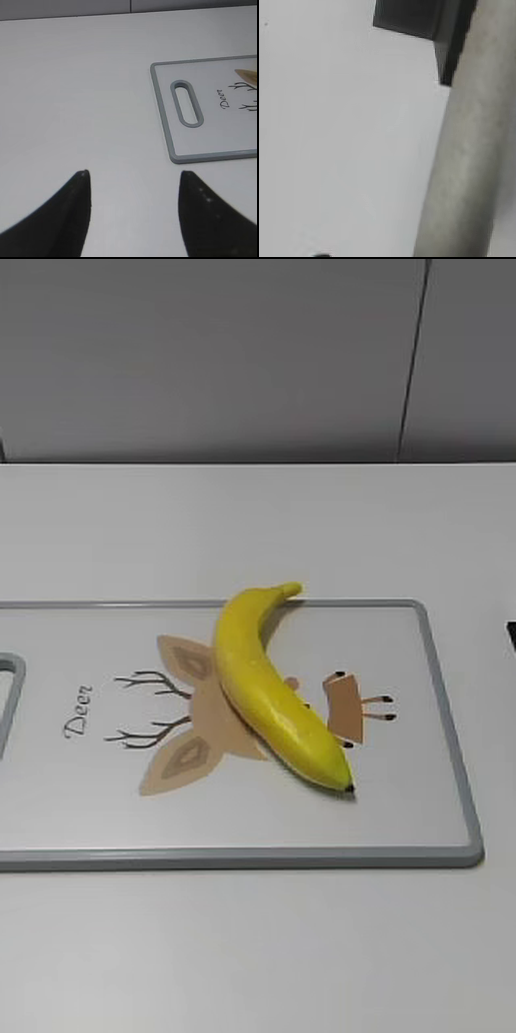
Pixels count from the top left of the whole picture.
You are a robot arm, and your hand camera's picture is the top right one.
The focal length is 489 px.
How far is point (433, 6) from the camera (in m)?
0.23
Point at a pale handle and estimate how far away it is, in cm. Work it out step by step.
Pixel: (464, 189)
Endpoints: (430, 175), (497, 191)
Span in the image = √((497 - 430)² + (191 - 175)²) = 69 px
True span ≈ 1.6 cm
Distance = focal length · true span / span in the image = 489 · 1.6 / 69 = 11.3 cm
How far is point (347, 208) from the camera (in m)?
0.27
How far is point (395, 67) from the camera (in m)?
0.24
